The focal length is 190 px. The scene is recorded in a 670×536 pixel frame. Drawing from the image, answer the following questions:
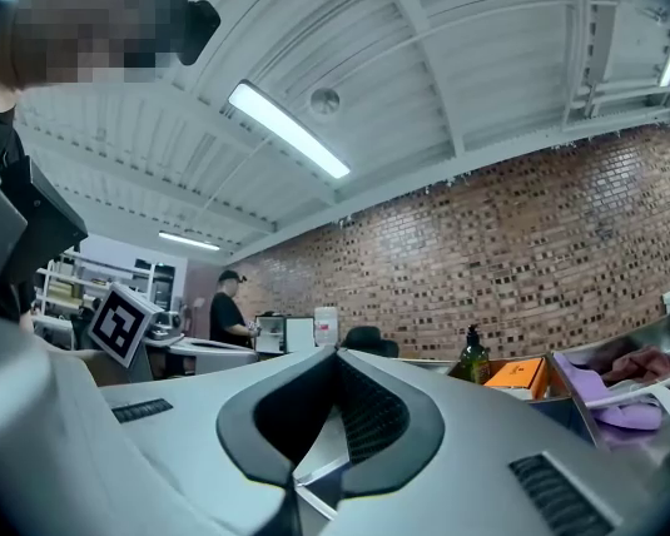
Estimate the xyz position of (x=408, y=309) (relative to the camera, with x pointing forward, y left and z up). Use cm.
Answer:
(262.3, -106.7, -61.8)

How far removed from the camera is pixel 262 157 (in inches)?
101.22

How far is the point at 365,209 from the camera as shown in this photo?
11.094 feet

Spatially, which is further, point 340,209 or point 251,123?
point 340,209

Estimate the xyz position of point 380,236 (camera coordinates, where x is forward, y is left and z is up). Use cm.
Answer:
(310.9, -76.6, 53.5)

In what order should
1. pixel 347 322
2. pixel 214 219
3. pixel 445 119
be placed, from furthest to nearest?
pixel 214 219 → pixel 347 322 → pixel 445 119

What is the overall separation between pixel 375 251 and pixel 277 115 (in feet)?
7.872

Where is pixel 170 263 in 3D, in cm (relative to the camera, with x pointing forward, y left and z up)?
(559.1, 598.9, 4.8)

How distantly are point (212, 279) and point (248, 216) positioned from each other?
366.6 cm

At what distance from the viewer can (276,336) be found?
316.2 centimetres

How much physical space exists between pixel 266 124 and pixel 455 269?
2905mm

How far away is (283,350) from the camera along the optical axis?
10.059ft

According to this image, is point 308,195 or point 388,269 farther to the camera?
point 308,195

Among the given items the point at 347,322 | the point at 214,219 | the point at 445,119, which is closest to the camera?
the point at 445,119

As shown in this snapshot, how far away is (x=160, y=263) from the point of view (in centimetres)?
532.0

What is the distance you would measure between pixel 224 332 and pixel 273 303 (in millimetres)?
2268

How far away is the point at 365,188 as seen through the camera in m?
3.451

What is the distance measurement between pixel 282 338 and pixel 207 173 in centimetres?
343.3

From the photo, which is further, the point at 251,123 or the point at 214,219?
the point at 214,219

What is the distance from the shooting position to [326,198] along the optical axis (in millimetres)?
3649

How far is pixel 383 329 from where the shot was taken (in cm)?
279.5

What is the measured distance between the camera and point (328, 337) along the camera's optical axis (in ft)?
9.623

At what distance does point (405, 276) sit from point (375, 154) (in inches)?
82.16
